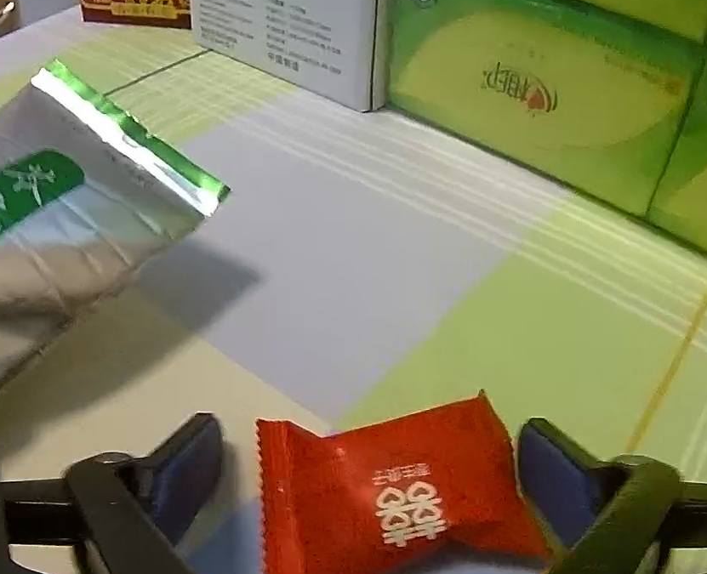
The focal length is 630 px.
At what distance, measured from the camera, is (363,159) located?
26.8 centimetres

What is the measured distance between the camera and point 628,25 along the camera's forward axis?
0.198 metres

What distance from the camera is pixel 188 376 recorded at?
0.184 metres

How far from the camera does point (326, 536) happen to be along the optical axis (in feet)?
0.444

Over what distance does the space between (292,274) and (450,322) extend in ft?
0.183

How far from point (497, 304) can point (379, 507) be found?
9.5 cm

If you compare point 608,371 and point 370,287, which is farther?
point 370,287

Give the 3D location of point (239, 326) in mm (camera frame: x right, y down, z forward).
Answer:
(-36, 12, 199)

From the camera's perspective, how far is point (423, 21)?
0.255m

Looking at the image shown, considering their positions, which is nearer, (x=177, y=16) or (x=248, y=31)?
(x=248, y=31)

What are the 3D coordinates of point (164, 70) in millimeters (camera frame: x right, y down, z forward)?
(-104, -119, 326)

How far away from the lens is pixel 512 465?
0.150 meters

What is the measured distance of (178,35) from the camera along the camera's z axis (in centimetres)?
36.0

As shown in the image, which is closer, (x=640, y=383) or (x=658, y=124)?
(x=640, y=383)

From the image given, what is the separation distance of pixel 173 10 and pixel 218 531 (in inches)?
12.61

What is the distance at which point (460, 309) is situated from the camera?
0.679 ft
